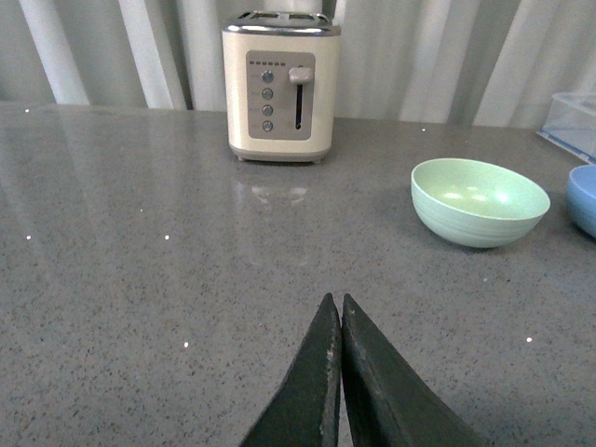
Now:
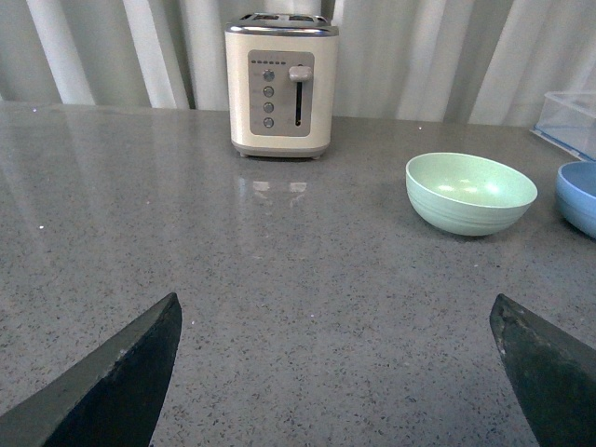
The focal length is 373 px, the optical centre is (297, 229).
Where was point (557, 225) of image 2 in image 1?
[569, 234]
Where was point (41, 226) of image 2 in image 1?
[28, 237]
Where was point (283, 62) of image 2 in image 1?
[283, 63]
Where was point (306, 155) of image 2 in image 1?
[307, 160]
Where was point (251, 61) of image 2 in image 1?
[250, 62]
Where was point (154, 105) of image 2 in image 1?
[150, 106]
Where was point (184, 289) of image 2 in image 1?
[178, 306]
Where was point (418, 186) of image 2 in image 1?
[424, 196]
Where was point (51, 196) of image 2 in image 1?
[41, 203]
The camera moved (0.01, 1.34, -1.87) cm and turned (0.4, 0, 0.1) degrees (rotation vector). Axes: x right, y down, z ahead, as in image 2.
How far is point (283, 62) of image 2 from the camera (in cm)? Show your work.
Same point in image 1: (283, 63)
Lens distortion: small
With the camera's turn undone = (283, 63) rotated by (-0.4, 0, -0.1) degrees = (283, 66)
Shift in y = 66 - 62 = 4 px, too small to triangulate
Depth ≈ 48.3 cm
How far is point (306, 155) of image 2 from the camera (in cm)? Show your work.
Same point in image 1: (307, 160)
Lens distortion: small
With the camera's turn undone = (307, 160) rotated by (-0.4, 0, -0.1) degrees = (307, 163)
Shift in y = 163 - 155 = 8 px, too small to triangulate
Depth ≈ 56.3 cm
